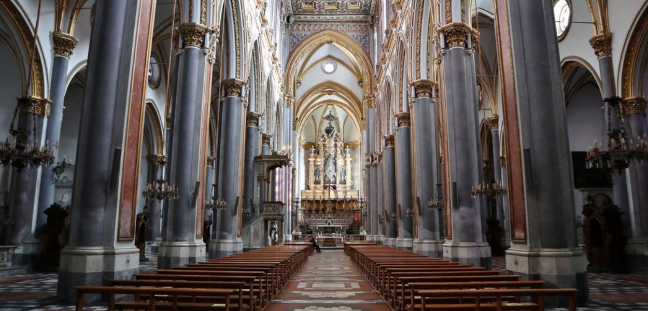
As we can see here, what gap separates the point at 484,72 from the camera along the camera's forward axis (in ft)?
76.5

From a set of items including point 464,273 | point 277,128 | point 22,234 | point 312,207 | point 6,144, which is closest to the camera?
point 464,273

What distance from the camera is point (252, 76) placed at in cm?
2025

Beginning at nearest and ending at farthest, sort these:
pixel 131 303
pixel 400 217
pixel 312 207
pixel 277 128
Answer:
pixel 131 303 < pixel 400 217 < pixel 277 128 < pixel 312 207

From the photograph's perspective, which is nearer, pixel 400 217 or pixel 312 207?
pixel 400 217

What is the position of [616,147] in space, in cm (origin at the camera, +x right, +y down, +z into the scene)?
(567, -15, 860)

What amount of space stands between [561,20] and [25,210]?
64.0 ft

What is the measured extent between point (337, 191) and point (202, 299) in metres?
39.2

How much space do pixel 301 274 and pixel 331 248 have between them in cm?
1886

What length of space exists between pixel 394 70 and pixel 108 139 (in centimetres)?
1640

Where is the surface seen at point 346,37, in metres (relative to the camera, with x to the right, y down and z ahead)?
(1.71, -9.16, 34.41)

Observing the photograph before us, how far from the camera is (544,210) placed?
23.9 feet

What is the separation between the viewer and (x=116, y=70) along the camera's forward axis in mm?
7648

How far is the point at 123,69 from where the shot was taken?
304 inches

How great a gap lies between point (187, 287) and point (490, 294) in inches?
144

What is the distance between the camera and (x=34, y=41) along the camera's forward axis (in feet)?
28.2

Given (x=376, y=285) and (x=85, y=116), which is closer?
(x=85, y=116)

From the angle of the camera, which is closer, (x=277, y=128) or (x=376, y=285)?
(x=376, y=285)

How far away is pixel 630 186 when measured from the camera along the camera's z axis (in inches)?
528

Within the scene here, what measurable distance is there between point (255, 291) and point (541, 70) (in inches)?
237

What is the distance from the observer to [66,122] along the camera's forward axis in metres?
21.5

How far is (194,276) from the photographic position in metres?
6.07

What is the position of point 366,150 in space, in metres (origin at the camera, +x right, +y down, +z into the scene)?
(3.37, -0.43, 35.38)
